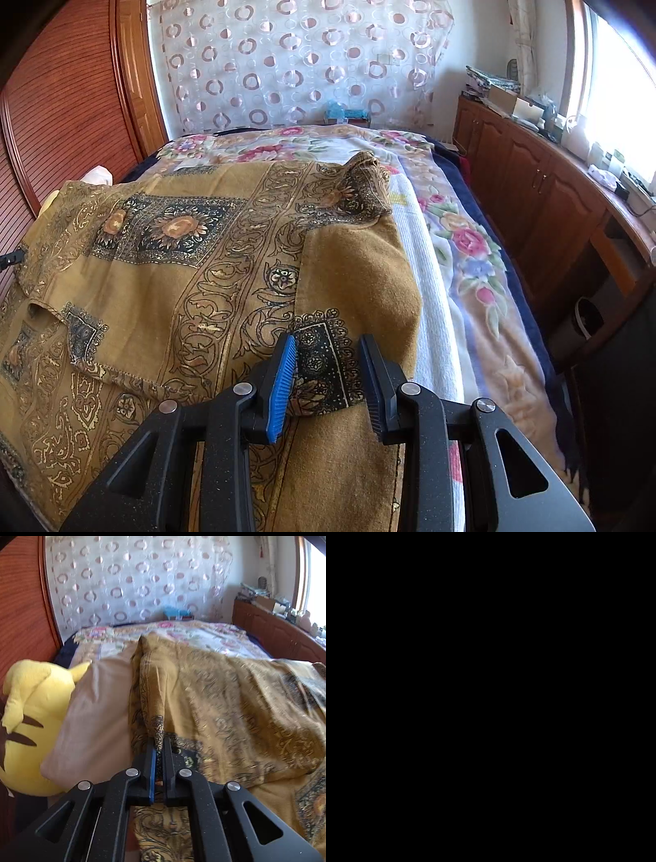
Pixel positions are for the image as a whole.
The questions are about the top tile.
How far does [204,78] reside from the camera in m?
1.261

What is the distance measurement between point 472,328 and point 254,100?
1902mm

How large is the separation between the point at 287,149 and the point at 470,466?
116.1cm

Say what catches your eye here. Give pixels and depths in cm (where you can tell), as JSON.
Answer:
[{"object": "wooden cabinet", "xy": [554, 197]}, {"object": "floral bedspread", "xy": [463, 246], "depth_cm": 63.5}]

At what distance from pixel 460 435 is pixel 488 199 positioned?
151.1 centimetres

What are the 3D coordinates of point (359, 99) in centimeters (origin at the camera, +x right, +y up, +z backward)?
(21.9, 123.7, -143.7)

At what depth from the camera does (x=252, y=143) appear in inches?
42.44

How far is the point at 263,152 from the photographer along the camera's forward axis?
1.002 m

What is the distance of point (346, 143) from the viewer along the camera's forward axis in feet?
3.385

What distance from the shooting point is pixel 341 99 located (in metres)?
1.458

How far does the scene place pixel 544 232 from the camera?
0.748 metres

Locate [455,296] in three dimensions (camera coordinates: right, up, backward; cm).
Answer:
(29.2, -4.2, -53.0)

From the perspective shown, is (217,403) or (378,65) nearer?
(217,403)

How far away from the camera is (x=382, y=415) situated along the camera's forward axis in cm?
6.7

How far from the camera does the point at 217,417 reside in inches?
2.39

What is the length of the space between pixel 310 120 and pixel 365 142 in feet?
2.676

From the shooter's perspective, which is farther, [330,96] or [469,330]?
[330,96]

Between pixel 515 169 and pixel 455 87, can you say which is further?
pixel 455 87
